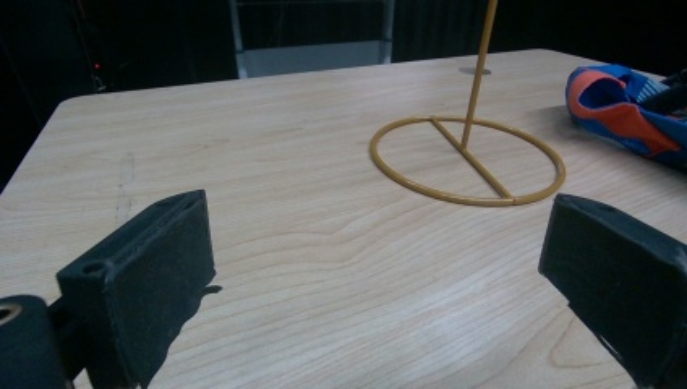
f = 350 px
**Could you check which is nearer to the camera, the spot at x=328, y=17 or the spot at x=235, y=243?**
The spot at x=235, y=243.

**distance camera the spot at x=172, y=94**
435 mm.

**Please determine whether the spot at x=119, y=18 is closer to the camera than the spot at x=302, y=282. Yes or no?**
No.

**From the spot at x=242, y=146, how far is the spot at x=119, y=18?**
1673 mm.

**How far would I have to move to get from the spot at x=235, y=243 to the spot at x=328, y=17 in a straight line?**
1935 mm.

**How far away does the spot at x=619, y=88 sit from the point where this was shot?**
339 mm.

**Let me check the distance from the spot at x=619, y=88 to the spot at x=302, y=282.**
363 mm.

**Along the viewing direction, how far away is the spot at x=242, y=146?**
314 mm.

